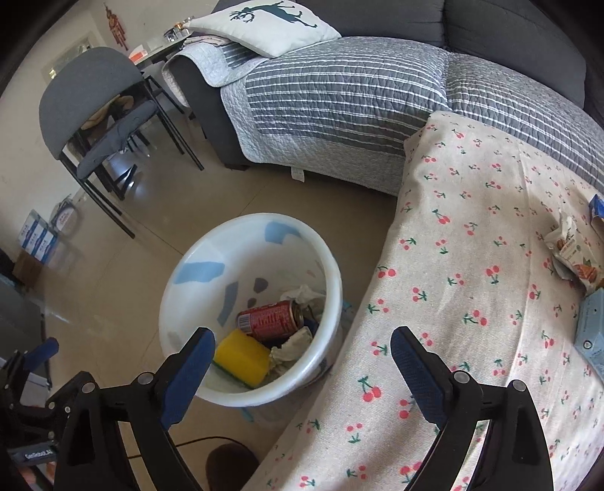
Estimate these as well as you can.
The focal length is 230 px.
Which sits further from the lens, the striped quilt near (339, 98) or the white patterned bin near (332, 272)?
The striped quilt
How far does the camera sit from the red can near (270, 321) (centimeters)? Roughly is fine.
Roughly 30 centimeters
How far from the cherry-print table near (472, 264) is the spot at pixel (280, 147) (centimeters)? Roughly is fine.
Roughly 54 centimeters
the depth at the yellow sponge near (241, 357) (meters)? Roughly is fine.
Roughly 0.23 meters
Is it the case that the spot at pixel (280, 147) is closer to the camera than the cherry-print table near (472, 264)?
Nope
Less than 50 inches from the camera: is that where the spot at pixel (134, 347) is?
Yep
